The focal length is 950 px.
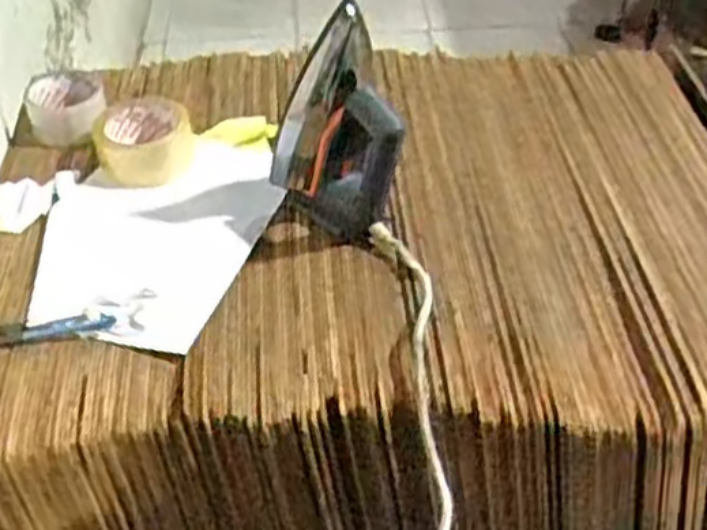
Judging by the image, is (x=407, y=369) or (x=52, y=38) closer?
(x=407, y=369)

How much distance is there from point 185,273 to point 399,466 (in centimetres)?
25.7

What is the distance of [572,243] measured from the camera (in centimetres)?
92.1

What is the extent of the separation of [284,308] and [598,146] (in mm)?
431

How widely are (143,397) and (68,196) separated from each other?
0.901 feet

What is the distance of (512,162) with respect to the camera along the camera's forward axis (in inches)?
40.40

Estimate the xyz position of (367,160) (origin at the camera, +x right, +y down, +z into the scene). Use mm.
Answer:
(12, -100, 905)

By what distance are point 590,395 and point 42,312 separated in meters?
0.474

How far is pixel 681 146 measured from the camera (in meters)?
1.065

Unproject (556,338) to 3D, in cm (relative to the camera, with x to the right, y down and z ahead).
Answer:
(17.5, 6.3, 83.1)

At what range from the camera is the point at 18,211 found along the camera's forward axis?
943 millimetres

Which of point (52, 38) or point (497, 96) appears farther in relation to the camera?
point (52, 38)

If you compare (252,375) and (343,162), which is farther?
(343,162)

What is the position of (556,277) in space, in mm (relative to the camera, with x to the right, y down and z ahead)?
(186, 11, 886)

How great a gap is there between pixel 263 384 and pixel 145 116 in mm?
380

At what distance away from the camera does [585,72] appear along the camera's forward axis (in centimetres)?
115.6

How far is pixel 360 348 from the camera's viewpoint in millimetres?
811

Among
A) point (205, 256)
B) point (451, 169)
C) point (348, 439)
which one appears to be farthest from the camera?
point (451, 169)

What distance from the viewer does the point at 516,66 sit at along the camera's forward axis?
117.0cm

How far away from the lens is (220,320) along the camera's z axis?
841 mm

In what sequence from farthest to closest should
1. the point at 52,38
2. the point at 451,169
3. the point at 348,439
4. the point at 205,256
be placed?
1. the point at 52,38
2. the point at 451,169
3. the point at 205,256
4. the point at 348,439

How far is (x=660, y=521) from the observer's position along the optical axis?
866 millimetres

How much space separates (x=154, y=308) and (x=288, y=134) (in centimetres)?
21.5
